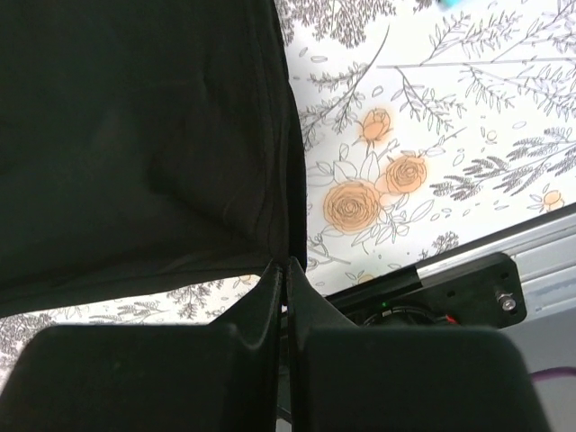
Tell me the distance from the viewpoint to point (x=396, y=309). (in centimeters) 26.9
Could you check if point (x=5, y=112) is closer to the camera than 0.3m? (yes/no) Yes
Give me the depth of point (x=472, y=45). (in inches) 7.6
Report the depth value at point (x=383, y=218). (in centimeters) 24.6
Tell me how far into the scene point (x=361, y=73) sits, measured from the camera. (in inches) 7.9
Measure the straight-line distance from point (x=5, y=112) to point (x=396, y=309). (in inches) 11.3
